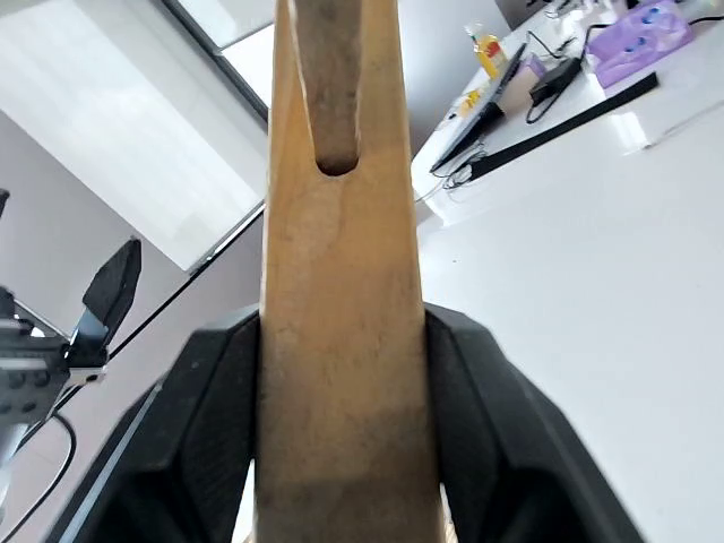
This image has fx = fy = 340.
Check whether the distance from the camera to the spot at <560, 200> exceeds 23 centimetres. Yes.
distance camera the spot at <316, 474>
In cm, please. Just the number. 7.5
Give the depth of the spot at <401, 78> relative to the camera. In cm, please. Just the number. 9.9
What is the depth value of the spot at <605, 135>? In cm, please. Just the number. 44.9
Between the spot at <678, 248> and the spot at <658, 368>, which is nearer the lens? spot at <658, 368>
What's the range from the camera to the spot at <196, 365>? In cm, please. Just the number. 6.5
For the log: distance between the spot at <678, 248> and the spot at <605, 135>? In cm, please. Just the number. 26.8
